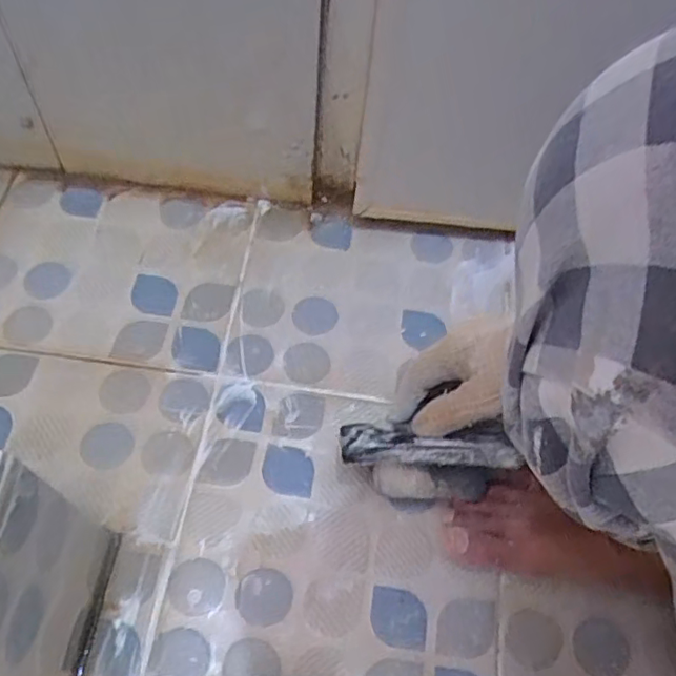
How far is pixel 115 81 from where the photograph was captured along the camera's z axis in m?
0.56

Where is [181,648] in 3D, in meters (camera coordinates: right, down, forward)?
(-0.111, 0.219, 0.429)

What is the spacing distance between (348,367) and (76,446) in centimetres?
23.4

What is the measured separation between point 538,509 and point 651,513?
10.98 inches

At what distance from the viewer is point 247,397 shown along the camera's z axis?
21.13 inches

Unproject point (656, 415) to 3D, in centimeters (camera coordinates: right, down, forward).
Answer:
(9.2, 2.3, 18.1)

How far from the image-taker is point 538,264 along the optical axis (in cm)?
21.1

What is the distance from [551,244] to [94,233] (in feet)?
1.71

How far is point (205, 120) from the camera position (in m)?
0.59

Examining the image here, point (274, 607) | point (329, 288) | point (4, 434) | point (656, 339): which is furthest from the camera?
point (329, 288)

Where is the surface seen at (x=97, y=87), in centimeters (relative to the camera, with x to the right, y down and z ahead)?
(-20.7, -21.3, 56.9)

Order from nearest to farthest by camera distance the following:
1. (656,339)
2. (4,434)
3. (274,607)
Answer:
(656,339) → (274,607) → (4,434)

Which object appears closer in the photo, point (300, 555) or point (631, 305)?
point (631, 305)

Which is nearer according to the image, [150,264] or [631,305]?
[631,305]

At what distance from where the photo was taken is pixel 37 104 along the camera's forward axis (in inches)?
24.03

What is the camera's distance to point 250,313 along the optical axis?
57.7cm

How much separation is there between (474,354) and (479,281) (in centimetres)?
18.6

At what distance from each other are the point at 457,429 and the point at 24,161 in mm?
515

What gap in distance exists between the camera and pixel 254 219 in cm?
63.2

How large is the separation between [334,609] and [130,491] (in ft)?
0.60

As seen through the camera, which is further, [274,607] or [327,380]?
[327,380]

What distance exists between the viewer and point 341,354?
56.1 cm

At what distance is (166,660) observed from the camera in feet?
1.39
